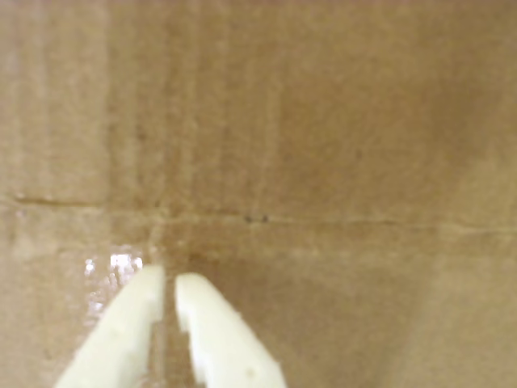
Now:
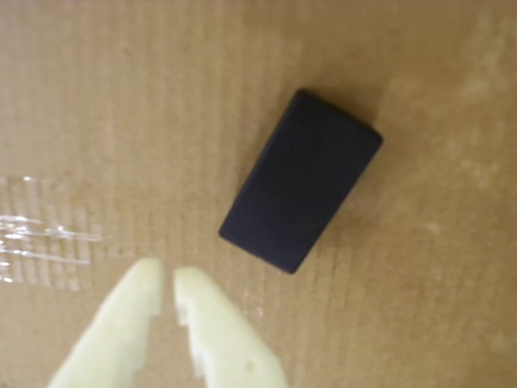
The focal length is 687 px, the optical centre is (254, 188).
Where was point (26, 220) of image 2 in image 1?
out of view
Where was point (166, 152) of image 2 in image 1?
out of view
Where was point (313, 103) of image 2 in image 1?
out of view
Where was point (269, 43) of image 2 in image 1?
out of view
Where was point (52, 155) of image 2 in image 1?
out of view
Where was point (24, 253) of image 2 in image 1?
out of view
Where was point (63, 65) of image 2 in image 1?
out of view
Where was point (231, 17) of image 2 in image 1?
out of view
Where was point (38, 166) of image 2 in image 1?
out of view
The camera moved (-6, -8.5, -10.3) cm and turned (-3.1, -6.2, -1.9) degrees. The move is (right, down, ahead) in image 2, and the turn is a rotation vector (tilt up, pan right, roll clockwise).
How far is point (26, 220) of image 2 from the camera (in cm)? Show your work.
In image 1: out of view, so can't triangulate
Estimated depth ≈ 18.7 cm
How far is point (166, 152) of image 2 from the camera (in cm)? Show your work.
In image 1: out of view, so can't triangulate
Estimated depth ≈ 18.0 cm
